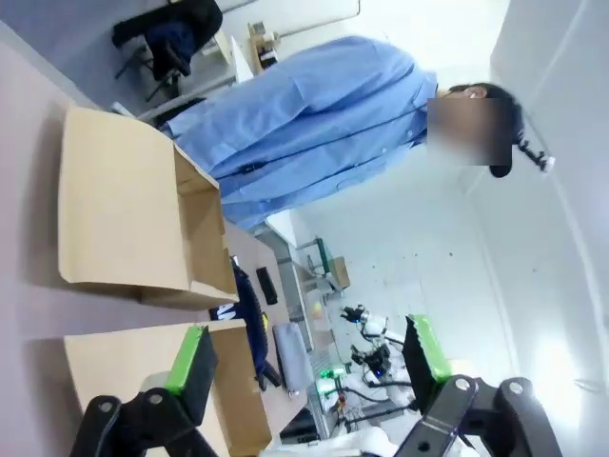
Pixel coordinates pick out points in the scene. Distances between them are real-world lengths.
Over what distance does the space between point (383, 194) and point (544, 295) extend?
205.5 centimetres

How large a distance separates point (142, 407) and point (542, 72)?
2731 millimetres

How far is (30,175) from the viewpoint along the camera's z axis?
29.3 cm

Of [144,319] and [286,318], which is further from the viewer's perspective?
[286,318]

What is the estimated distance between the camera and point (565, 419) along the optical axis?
2.10 metres

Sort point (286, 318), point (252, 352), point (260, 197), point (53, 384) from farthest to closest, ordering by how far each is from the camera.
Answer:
point (286, 318)
point (260, 197)
point (252, 352)
point (53, 384)

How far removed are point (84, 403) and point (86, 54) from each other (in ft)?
6.44

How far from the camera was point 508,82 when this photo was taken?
7.550ft

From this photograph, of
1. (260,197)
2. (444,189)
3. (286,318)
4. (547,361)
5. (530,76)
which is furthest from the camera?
(444,189)

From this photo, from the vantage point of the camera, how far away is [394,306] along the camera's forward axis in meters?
3.44

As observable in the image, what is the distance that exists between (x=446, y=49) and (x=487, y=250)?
85.69 inches

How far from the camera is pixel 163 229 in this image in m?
0.42

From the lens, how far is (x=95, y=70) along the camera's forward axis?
60.74 inches

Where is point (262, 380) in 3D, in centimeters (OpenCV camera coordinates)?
(-10.5, 36.5, 80.4)

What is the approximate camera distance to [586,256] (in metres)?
1.82

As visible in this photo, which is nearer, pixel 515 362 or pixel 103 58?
pixel 103 58

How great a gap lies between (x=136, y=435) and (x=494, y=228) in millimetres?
3707

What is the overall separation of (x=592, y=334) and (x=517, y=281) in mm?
1148

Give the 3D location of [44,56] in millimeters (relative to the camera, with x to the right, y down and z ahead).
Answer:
(-1220, -829, 1128)

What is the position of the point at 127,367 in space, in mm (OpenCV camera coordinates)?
(-179, 135, 301)

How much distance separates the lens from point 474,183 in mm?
3481

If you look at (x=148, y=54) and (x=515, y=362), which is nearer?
(x=148, y=54)

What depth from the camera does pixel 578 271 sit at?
1.95 m
